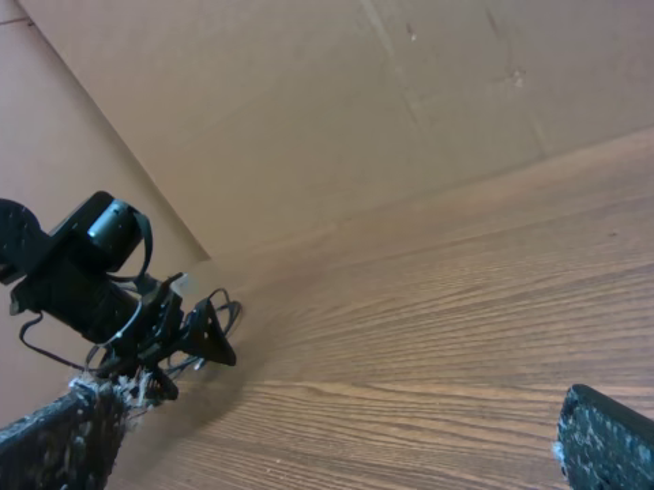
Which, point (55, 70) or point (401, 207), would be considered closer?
point (401, 207)

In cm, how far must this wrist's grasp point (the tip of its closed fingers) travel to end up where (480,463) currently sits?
22.8

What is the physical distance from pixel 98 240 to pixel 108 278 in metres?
0.041

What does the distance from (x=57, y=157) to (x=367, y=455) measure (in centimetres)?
98.5

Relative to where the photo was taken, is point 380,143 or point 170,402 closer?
point 170,402

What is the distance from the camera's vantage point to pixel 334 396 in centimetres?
41.0

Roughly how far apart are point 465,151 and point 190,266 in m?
0.804

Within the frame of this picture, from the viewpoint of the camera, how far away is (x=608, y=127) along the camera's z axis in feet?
1.684

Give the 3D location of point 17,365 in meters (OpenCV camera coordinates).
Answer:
(-0.598, 0.233, 0.877)

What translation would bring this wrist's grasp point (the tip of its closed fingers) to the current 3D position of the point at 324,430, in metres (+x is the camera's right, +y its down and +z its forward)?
(-0.006, 0.125, 0.284)

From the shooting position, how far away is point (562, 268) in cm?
37.9

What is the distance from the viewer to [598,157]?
1.636ft

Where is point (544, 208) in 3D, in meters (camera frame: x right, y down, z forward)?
(0.239, -0.040, 0.473)

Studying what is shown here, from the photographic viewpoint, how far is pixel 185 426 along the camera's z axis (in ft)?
1.688

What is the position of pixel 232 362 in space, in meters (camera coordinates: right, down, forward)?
(-0.106, 0.133, 0.505)

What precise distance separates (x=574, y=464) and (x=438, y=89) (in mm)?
571

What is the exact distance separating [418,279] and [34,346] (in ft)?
2.654

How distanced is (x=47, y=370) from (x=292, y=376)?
68.3cm

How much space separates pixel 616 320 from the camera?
0.994 ft

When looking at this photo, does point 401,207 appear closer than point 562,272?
No

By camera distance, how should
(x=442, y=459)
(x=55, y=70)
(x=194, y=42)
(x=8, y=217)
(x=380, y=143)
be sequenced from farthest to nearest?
(x=55, y=70) > (x=194, y=42) > (x=380, y=143) > (x=8, y=217) > (x=442, y=459)

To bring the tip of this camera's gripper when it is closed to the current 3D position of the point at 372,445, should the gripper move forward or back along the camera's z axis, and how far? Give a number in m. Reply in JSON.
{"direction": "forward", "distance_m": 0.242}

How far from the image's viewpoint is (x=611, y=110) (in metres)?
0.502

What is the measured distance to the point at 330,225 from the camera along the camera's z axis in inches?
32.78

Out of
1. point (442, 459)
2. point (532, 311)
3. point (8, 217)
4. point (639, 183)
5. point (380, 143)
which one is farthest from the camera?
point (380, 143)

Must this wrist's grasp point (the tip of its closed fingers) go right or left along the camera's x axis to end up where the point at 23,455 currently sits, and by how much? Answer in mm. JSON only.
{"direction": "left", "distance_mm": 49}

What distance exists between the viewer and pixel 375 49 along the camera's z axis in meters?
0.601
